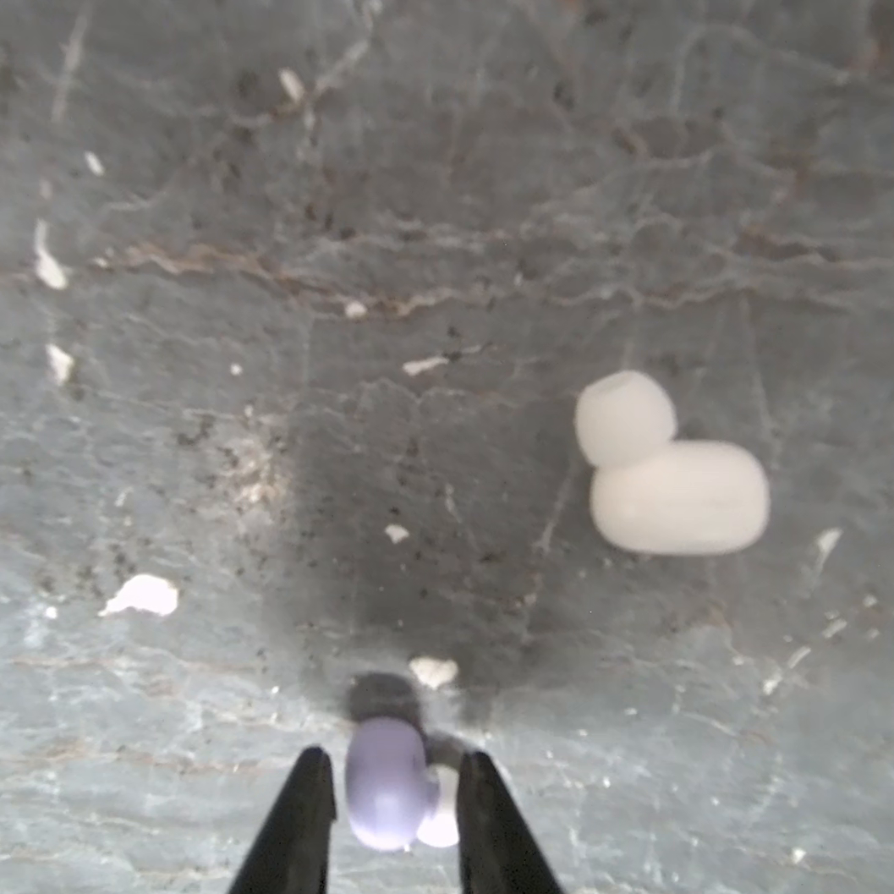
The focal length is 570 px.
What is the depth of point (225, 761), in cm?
11.3
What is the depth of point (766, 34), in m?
0.064
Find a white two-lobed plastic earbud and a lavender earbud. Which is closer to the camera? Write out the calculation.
White two-lobed plastic earbud: pixel (677, 496), depth ~ 7.1 cm
Lavender earbud: pixel (389, 784), depth ~ 9.5 cm
Compare the depths: 7.1 < 9.5
Closer to the camera: white two-lobed plastic earbud
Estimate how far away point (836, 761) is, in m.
0.104
